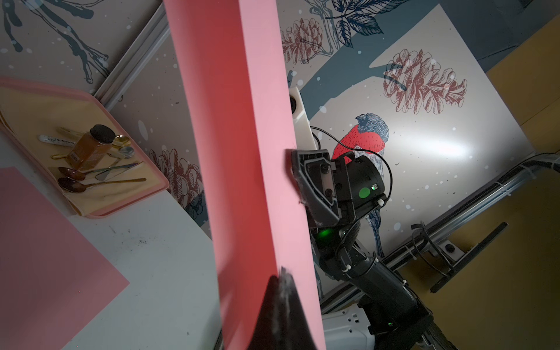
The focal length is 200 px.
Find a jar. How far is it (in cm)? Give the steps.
Location: (92, 146)
Edges: (74, 168), (108, 127)
Size in pixels = √((108 - 74)² + (168 - 127)²) = 53 px
Physical size ≈ 11.7 cm
Distance from the camera = focal length × physical size / size in pixels = 200 × 11.7 / 53 = 44.2 cm
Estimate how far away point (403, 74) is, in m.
0.574
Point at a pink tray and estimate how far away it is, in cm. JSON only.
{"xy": [138, 196], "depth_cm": 53.7}
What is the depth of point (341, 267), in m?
0.263
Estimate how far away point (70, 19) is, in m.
0.470
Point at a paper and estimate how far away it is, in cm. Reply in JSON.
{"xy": [61, 282], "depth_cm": 32.2}
